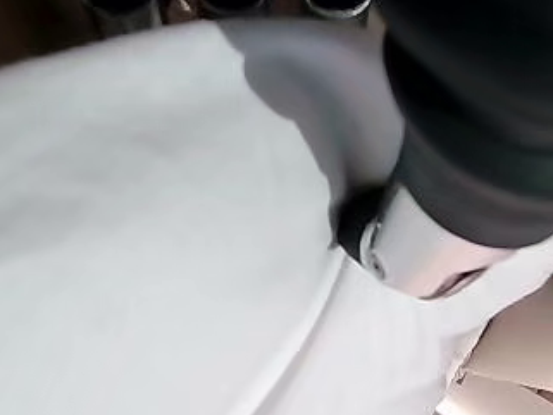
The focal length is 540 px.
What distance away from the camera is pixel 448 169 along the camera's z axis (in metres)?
0.079

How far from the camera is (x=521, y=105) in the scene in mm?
63

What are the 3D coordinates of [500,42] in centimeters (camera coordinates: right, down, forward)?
(2.3, -1.7, 5.9)

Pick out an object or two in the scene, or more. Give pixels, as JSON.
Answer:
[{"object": "dark cover", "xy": [521, 7]}]

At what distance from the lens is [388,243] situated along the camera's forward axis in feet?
0.320

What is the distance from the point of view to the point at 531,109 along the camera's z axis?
62 millimetres

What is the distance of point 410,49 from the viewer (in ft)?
0.229

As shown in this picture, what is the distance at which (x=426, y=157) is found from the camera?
0.270 ft

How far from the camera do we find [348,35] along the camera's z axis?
4.26 inches

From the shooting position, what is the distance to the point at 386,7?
6.7 cm
